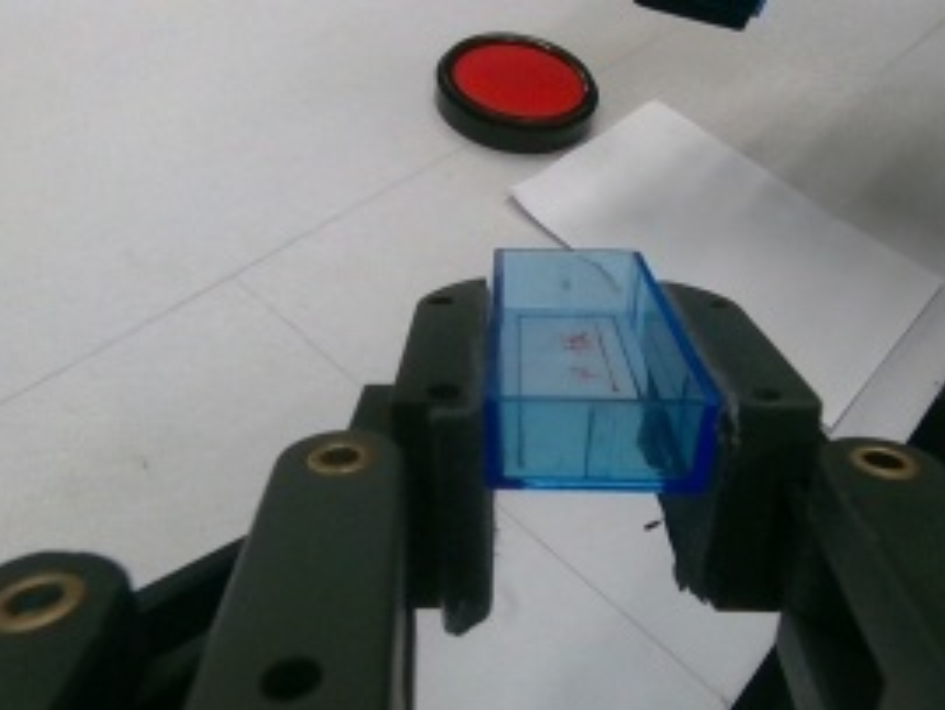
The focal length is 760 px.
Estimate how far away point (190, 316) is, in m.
0.237
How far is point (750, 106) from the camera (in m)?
0.357
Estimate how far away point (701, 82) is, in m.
0.363
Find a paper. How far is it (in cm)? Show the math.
Pixel: (659, 194)
Endpoints: (584, 144), (888, 356)
Size in pixels = sqrt((888 - 584)**2 + (356 - 144)**2) = 371 px
Real size ~ 14.7 cm
Distance from the camera = focal length * real size / size in pixels = 760 * 14.7 / 371 = 30.1 cm
